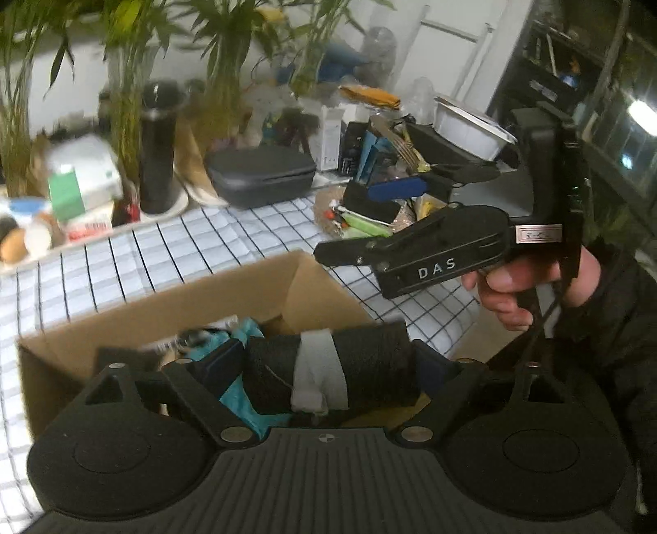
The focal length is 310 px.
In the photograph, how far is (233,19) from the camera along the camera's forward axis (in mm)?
432

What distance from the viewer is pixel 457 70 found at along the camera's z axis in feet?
3.140

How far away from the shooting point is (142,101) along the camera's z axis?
35.1 centimetres

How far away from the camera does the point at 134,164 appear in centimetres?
50.4

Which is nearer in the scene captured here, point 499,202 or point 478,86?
point 499,202

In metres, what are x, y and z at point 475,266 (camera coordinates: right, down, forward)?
(0.087, -0.004, 0.161)

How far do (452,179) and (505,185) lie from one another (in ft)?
0.174

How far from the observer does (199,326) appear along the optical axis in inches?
9.55

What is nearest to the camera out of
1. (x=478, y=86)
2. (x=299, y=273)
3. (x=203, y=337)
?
(x=203, y=337)

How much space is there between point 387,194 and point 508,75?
1.127 meters

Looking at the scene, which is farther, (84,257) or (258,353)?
(84,257)

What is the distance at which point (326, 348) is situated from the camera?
0.423 feet

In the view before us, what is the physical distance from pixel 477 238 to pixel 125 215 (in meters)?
0.536

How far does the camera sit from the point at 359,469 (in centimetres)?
5.1

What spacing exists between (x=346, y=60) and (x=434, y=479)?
137.8 cm

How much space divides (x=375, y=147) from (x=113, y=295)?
24.37 inches

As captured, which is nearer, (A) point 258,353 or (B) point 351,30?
(A) point 258,353

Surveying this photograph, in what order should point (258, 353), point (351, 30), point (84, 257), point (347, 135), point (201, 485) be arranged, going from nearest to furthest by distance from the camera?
1. point (201, 485)
2. point (258, 353)
3. point (84, 257)
4. point (347, 135)
5. point (351, 30)

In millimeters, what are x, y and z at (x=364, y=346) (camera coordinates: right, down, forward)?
(17, 32, 128)

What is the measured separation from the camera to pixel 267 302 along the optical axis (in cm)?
28.8

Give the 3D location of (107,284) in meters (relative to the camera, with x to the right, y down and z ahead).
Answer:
(-0.322, 0.017, 0.365)

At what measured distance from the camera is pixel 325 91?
785 mm

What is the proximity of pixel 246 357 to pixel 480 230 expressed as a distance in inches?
5.63
